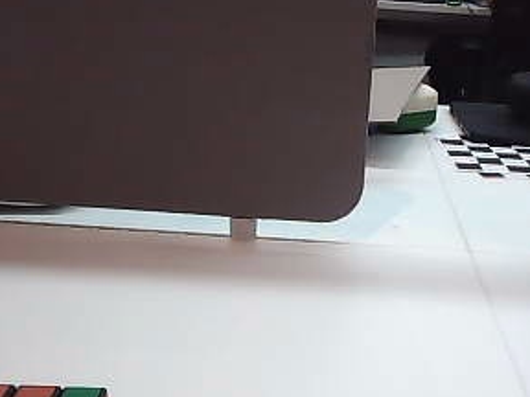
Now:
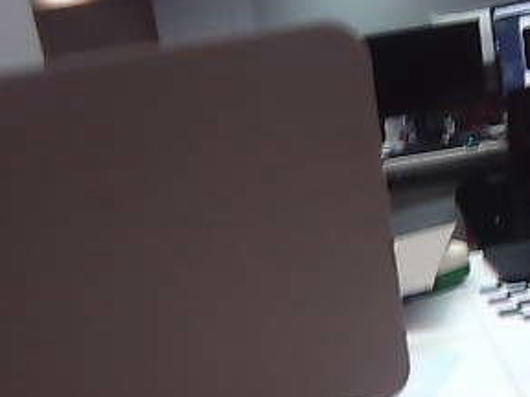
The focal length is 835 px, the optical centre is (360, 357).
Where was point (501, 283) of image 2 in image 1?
[463, 140]
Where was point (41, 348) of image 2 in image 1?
out of view
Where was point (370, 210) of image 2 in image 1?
[360, 1]
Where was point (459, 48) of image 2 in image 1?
out of view
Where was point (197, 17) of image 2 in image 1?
out of view
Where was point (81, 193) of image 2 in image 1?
out of view
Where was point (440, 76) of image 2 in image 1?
out of view
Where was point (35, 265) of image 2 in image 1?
out of view
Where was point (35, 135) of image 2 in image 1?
out of view
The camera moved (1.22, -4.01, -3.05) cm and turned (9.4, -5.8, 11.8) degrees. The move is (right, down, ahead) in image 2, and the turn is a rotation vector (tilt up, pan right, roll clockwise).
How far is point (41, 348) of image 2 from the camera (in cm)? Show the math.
Match in image 1: out of view, so can't triangulate
Depth by eye ≈ 73.6 cm
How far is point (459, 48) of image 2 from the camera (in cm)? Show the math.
Match in image 1: out of view, so can't triangulate
Depth by eye ≈ 409.3 cm
